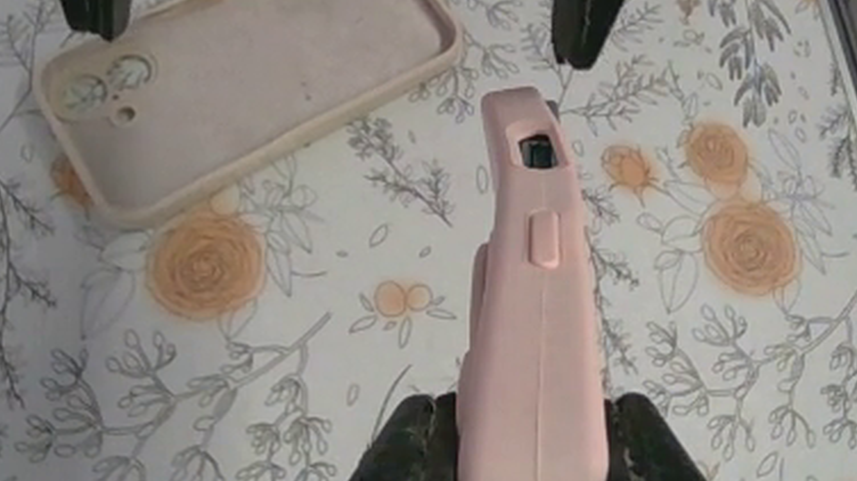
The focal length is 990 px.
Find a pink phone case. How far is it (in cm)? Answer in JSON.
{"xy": [532, 473], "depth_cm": 7.4}
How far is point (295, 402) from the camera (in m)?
0.325
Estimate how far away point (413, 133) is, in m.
0.382
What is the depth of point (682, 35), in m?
0.430
